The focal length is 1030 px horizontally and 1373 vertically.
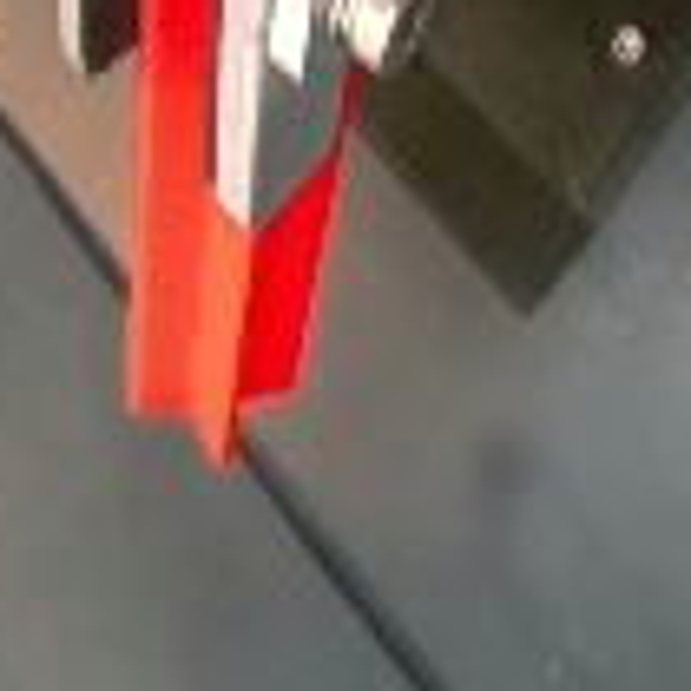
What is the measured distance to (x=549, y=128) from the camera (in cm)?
39.9

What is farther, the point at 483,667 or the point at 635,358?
the point at 483,667

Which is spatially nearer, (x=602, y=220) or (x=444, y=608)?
(x=602, y=220)

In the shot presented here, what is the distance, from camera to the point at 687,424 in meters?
0.398

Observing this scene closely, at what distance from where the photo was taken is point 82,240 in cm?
48.0

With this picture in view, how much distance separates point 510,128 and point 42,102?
8.79 inches

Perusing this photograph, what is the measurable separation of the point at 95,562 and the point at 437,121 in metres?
0.191

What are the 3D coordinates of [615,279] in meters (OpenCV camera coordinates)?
(0.097, -0.019, 0.402)

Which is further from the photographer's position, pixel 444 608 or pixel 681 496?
pixel 444 608

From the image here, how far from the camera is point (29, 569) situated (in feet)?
1.353

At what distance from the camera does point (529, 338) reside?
16.30 inches

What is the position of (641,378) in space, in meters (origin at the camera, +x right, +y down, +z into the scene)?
(0.105, 0.008, 0.402)

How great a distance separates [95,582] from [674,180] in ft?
0.817

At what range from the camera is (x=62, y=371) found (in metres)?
0.446

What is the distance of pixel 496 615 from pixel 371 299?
106 mm

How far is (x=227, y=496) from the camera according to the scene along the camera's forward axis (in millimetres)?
441

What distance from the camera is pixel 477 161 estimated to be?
396 mm

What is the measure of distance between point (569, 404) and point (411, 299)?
6.7cm

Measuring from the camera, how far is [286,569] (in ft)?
1.429

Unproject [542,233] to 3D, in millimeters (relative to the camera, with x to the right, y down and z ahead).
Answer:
(69, -31, 389)

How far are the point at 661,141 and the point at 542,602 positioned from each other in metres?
0.137
